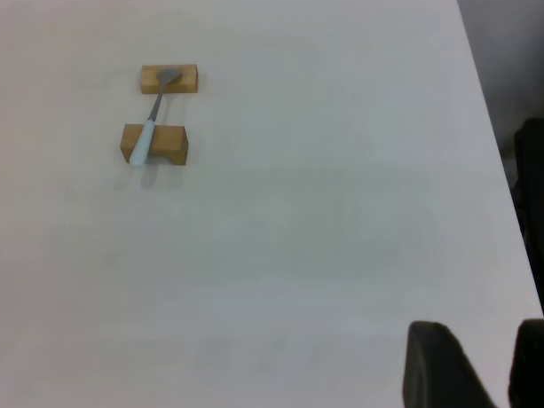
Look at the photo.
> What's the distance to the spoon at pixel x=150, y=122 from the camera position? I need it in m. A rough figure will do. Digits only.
0.53
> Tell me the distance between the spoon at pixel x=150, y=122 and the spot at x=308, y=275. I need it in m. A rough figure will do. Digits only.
0.21
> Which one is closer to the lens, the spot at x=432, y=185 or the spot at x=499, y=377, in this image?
spot at x=499, y=377
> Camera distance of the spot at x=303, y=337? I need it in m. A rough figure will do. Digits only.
0.46
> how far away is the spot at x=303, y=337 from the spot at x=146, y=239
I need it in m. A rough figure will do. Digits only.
0.17
